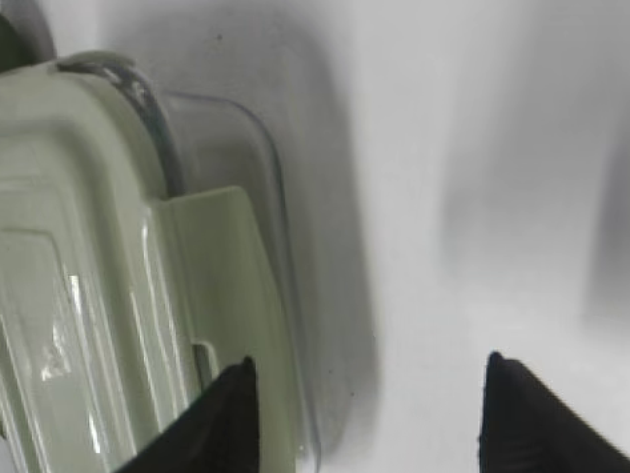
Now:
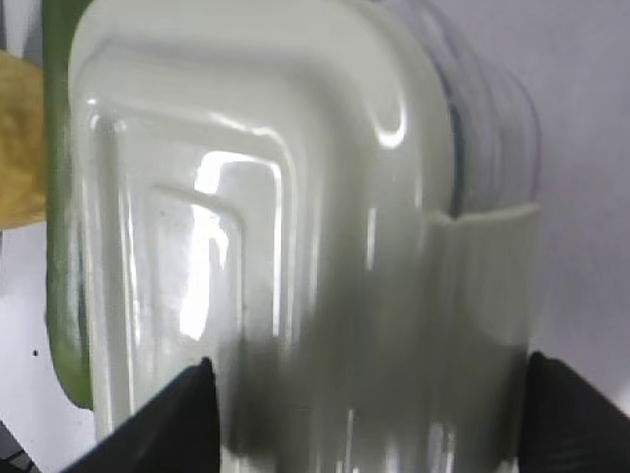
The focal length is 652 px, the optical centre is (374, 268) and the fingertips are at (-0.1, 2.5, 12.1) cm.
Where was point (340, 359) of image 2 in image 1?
[125, 318]
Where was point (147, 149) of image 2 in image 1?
out of view
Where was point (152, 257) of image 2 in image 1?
[10, 284]
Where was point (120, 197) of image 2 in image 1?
out of view
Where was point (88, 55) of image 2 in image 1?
out of view
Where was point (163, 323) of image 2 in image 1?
[29, 330]
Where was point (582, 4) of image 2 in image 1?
[281, 49]
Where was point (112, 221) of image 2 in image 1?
out of view
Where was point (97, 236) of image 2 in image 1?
out of view
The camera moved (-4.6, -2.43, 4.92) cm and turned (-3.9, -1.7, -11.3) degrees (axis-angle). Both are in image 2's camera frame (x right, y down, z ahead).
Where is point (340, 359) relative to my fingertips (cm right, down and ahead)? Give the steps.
Match in image 1: (125, 318)
Lens distortion: small
Corrected for the turn = (125, 318) rotated by (3.9, 1.7, 11.3) degrees = (146, 226)
Shift in x = 146 - 340 = -194 px
Pixels from centre = 146 - 374 = -228 px
Depth = (focal length · move right - pixels from centre · move ahead) / shift = (652 · (-4.6) - (-228) · 4.92) / (-194) = (-2999.2 - (-1121.76)) / (-194) = -1877.44 / (-194) = 9.7 cm
Right of the camera = (x - centre x) · depth / focal length = (340 - 374) · 9.7 / 652 = -0.5 cm
Down from the camera = (y - centre y) · depth / focal length = (359 - 268) · 9.7 / 652 = 1.4 cm
Offset = (right, down, depth) - fingertips = (-0.5, 1.4, 9.7) - (-0.1, 2.5, 12.1) = (-0.4, -1.1, -2.4) cm
Is that point where the fingertips would close? no
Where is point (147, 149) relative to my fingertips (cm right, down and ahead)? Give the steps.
Match in image 1: out of view, so can't triangulate
Depth by eye ≈ 12.2 cm
Right of the camera = (x - centre x) · depth / focal length = (147 - 374) · 12.2 / 652 = -4.2 cm
Down from the camera = (y - centre y) · depth / focal length = (149 - 268) · 12.2 / 652 = -2.2 cm
Offset = (right, down, depth) - fingertips = (-4.2, -2.2, 12.2) - (-0.1, 2.5, 12.1) = (-4.1, -4.7, 0.1) cm
Is that point where the fingertips would close? no
